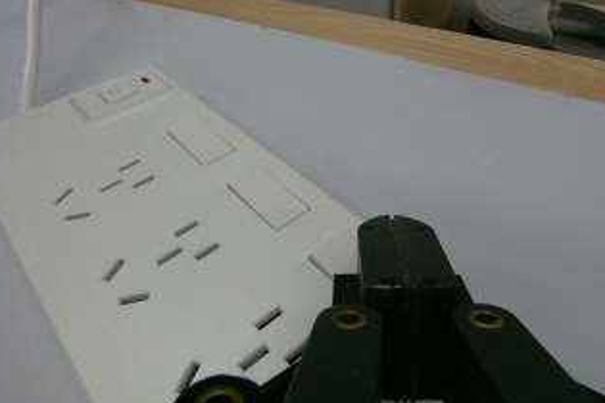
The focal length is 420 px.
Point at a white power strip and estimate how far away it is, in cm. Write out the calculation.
Location: (183, 244)
Endpoints: (40, 300), (295, 171)
Size in pixels = √((295 − 40)² + (300 − 171)²) = 286 px
True size ≈ 8.4 cm
Distance = focal length × true size / size in pixels = 420 × 8.4 / 286 = 12.3 cm
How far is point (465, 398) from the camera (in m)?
0.068
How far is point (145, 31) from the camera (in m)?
0.291
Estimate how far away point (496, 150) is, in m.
0.191
